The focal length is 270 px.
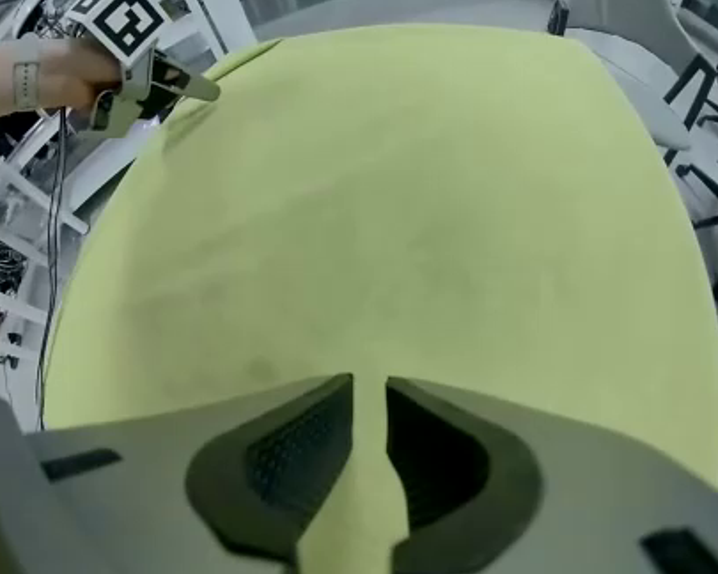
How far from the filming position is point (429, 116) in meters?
0.21

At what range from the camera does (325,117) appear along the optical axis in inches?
9.31

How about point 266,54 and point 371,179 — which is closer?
point 371,179

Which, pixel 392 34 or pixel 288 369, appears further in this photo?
pixel 392 34

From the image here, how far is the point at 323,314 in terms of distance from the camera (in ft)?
0.56

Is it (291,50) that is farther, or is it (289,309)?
(291,50)

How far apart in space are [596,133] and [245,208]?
33.0cm

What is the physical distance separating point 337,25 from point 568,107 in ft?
7.75

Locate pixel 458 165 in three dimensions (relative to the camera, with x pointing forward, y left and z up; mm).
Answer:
(187, -78, 94)

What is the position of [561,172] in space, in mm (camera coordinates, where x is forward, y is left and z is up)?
(166, -161, 87)

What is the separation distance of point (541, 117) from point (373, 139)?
16.3 cm

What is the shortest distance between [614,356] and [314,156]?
271 millimetres

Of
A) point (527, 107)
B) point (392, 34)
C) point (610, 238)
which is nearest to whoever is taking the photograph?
point (610, 238)

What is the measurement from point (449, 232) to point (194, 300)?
0.20m

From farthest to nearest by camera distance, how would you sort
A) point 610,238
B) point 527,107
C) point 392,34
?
point 392,34
point 527,107
point 610,238

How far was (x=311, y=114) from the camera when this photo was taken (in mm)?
243

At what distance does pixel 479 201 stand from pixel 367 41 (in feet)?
1.02

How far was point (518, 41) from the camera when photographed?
0.766 feet

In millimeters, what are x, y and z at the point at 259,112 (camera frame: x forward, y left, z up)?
(264, 119, 201)

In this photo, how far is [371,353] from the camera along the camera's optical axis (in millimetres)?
159

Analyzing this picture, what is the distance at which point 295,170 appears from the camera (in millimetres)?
218

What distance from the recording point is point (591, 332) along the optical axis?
131 millimetres

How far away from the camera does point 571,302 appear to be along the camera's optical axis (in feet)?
0.46
